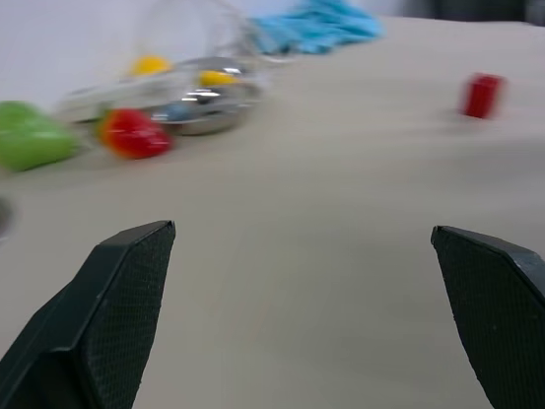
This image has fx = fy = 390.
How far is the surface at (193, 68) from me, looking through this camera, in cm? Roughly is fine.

Roughly 53 cm.

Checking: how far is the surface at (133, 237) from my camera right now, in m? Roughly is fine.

Roughly 0.08 m.

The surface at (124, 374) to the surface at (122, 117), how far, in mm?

Roughly 417 mm.

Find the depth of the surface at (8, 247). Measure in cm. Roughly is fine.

Roughly 33 cm.

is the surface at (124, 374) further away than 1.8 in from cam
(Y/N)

Y.

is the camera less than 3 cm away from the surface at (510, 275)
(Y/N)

N.

